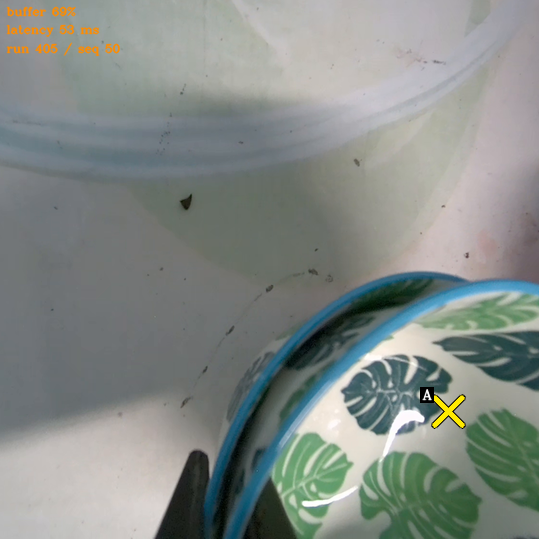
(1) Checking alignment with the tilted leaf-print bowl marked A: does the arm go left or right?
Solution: From what I can see, right.
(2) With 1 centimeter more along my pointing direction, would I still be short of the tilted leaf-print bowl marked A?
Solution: yes
